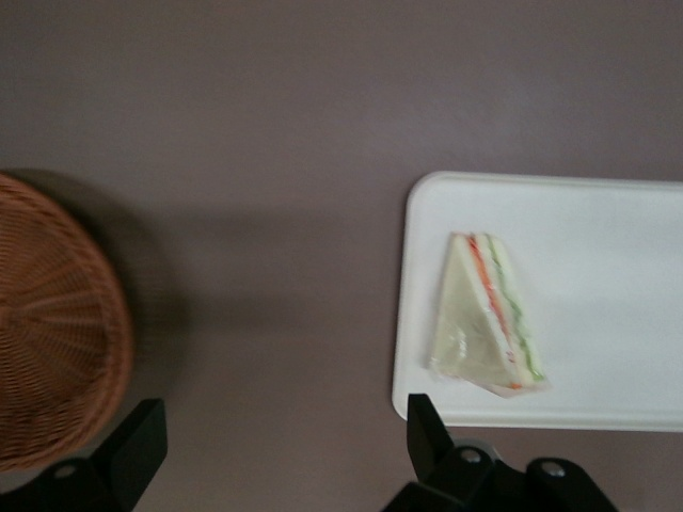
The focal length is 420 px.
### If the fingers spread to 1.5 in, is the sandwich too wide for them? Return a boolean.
true

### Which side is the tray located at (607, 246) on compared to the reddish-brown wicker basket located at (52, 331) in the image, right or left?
right

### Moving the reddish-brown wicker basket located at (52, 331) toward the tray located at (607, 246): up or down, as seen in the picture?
up

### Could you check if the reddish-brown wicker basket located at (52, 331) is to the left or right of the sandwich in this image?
left

